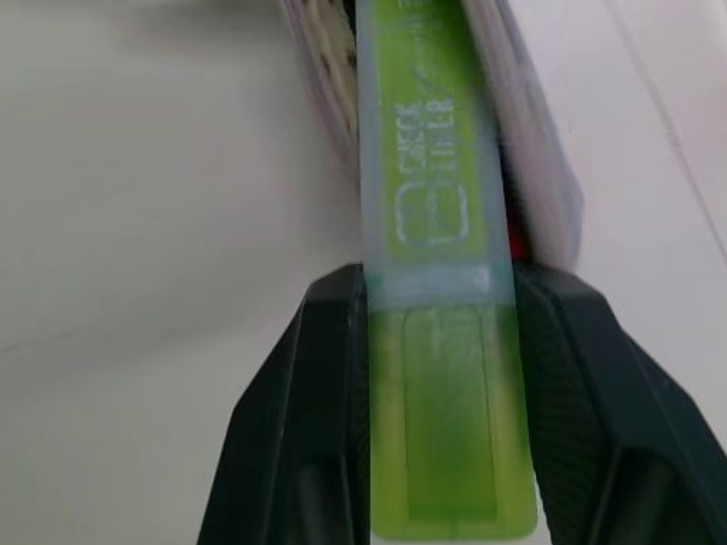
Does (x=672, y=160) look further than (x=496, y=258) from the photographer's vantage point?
Yes

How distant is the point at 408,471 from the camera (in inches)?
3.19

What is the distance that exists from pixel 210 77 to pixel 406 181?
0.302 ft

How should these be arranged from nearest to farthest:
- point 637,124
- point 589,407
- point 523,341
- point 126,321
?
point 589,407, point 523,341, point 126,321, point 637,124

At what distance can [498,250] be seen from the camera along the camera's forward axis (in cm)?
8.7

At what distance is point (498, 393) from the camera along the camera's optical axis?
0.268 ft

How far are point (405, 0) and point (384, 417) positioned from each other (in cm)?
7.3

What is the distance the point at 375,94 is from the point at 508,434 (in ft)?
0.194

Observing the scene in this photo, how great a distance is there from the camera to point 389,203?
0.298 feet

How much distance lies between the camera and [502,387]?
8.2cm

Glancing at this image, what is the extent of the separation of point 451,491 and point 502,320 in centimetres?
2.5

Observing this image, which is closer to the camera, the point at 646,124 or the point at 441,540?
the point at 441,540

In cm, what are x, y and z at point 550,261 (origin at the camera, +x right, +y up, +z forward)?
(3.1, 0.2, 9.2)

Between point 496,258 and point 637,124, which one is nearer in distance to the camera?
point 496,258

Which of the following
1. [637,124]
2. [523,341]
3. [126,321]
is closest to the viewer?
[523,341]

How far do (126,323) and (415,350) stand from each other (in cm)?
8.0

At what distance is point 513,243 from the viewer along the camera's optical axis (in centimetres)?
9.4

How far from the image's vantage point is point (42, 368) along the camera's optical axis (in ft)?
0.409

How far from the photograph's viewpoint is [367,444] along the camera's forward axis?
2.96 inches

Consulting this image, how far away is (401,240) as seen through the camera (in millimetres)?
89

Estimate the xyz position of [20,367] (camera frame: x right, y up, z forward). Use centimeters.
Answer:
(-7.3, -2.0, 12.3)

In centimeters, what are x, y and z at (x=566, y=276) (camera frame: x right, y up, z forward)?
(3.1, -0.1, 8.6)
